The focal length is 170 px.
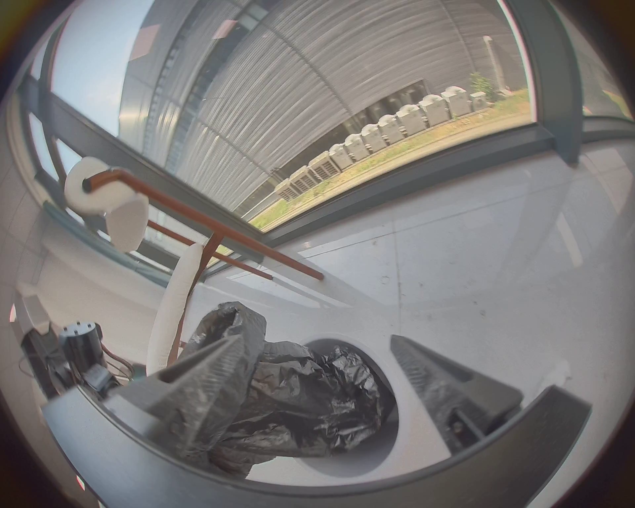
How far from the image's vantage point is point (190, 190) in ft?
2.40

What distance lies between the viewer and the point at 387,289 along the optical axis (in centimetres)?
44.7

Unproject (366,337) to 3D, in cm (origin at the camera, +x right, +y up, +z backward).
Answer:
(13.4, -22.0, -42.5)

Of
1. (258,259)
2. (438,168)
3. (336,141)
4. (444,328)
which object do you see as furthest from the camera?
(258,259)

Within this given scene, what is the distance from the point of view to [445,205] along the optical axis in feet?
1.39

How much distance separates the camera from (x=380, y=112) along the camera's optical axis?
1.482 feet

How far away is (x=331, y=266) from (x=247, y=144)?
0.56 m

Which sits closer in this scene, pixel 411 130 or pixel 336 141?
pixel 411 130

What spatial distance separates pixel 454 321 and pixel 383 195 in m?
0.45

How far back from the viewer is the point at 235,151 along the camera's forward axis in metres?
0.59

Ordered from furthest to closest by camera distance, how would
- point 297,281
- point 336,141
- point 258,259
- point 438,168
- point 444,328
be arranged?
point 258,259
point 297,281
point 336,141
point 438,168
point 444,328

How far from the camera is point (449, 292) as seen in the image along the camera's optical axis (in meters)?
0.34

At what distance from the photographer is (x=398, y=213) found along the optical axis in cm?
52.9

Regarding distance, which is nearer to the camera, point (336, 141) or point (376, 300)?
point (376, 300)

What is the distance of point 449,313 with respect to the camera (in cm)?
31.8

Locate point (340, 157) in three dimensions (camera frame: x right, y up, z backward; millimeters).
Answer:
(90, 367, -592)

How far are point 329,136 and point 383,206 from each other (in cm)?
31.9

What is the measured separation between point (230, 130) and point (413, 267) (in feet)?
2.50

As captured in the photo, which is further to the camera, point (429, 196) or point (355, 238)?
point (355, 238)

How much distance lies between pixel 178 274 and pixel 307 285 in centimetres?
44.6

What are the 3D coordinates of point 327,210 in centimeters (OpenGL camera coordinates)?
(4.8, 18.9, -71.2)

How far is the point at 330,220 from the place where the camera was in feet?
2.36

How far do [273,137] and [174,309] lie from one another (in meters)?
0.60
